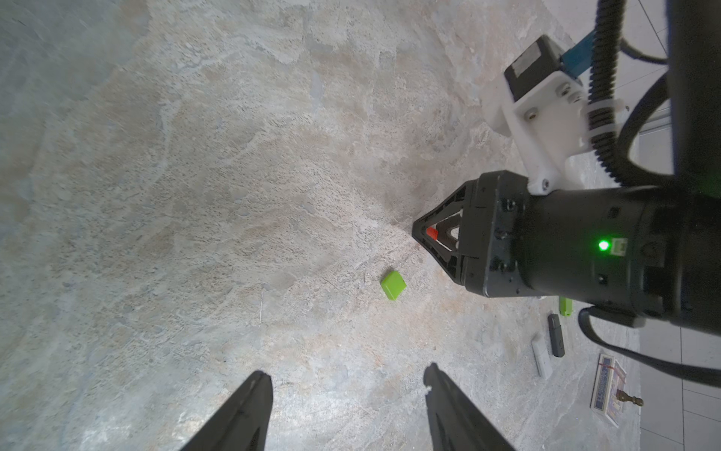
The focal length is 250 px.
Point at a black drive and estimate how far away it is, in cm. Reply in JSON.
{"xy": [555, 336], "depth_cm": 33.6}
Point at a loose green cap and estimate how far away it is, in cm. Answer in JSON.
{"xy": [394, 285], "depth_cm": 20.8}
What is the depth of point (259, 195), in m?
0.167
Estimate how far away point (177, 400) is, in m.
0.140
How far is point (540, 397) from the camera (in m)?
0.323
